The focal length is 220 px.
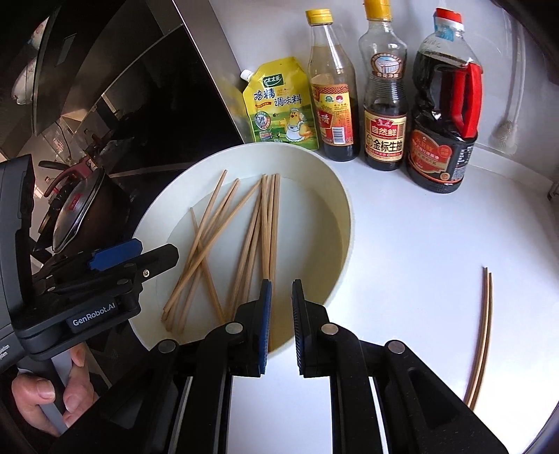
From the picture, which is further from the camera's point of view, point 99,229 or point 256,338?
point 99,229

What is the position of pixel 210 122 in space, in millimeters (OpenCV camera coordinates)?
(-129, -210, 336)

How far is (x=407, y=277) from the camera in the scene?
0.212 m

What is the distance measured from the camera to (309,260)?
9.17 inches

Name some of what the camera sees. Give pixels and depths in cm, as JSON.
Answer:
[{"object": "white round basin", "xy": [335, 195], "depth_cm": 22.6}, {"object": "yellow seasoning pouch", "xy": [280, 108], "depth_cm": 32.9}]

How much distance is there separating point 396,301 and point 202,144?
43.4 cm

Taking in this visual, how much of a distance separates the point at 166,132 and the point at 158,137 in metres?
0.040

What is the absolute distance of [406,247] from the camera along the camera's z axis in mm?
231

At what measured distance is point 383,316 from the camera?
0.655 ft

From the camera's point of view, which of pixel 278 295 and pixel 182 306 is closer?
pixel 278 295

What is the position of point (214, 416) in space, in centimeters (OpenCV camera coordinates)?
(-1.7, 4.6, 3.9)

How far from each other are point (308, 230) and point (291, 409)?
205 millimetres

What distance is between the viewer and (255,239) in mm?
260

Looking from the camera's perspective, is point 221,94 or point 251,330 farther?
point 221,94

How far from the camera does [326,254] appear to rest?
231 mm

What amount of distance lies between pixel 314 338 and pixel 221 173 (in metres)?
0.304

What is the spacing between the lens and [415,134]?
220 mm

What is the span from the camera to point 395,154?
26.6cm
